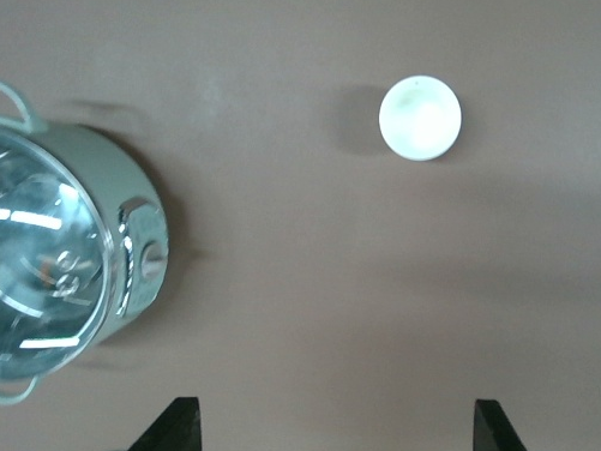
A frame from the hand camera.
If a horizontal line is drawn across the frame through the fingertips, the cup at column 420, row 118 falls above it.
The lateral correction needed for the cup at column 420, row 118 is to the right.
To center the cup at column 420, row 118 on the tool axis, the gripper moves 0.06 m to the right and 0.17 m up.
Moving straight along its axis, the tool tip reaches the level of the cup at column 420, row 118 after 0.31 m.
